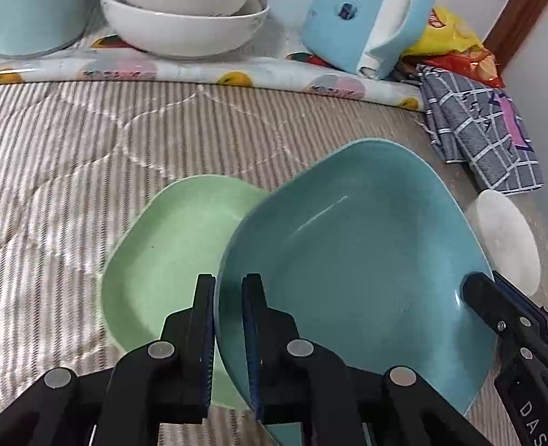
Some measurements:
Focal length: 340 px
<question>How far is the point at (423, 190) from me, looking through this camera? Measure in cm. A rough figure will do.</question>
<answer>Around 17 centimetres.</answer>
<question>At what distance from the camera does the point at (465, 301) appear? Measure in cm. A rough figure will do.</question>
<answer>Looks like 16 centimetres.</answer>
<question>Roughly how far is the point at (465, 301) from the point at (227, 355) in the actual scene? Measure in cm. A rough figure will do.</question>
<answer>Around 13 centimetres, point to point.</answer>
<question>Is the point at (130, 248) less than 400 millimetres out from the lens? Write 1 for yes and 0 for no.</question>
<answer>1</answer>
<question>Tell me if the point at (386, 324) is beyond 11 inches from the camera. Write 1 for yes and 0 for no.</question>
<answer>0</answer>
